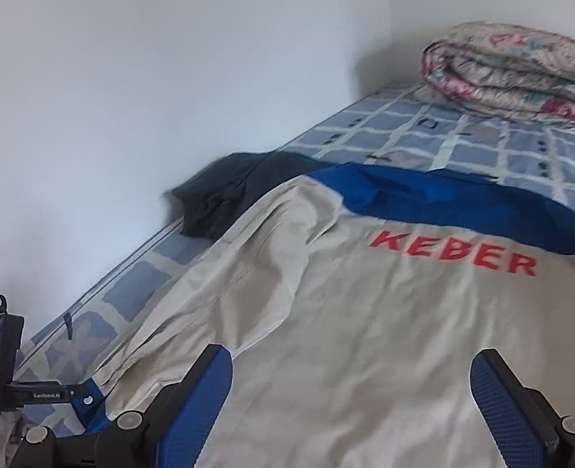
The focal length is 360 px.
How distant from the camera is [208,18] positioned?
702mm

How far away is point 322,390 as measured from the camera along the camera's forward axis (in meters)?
0.42

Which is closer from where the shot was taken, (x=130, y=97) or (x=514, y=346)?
(x=514, y=346)

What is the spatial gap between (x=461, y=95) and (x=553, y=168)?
44.1 centimetres

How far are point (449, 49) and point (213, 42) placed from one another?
0.75 metres

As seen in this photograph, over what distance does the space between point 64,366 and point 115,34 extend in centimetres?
60.6

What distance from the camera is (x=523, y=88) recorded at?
927mm

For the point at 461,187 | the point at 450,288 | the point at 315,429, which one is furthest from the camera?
the point at 461,187

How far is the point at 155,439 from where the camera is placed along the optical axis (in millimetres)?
70

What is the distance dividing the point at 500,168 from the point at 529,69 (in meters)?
0.43

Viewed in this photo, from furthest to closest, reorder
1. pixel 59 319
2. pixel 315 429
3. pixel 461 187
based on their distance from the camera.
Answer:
pixel 461 187 → pixel 59 319 → pixel 315 429

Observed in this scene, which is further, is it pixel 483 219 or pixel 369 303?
pixel 483 219

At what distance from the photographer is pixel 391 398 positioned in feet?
1.28

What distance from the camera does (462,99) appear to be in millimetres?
1055

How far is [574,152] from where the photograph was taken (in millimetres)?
789

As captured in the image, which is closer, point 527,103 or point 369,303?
point 369,303

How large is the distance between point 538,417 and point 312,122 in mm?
1176

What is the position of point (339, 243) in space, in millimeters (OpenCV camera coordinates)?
(88, 16, 609)

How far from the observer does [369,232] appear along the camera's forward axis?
618 mm

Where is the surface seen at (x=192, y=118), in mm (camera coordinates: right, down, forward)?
(-217, -256, 755)

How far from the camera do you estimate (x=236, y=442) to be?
0.39m

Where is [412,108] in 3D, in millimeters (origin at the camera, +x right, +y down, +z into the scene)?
(439, -459, 1186)

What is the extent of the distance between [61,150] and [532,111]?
129.4 cm
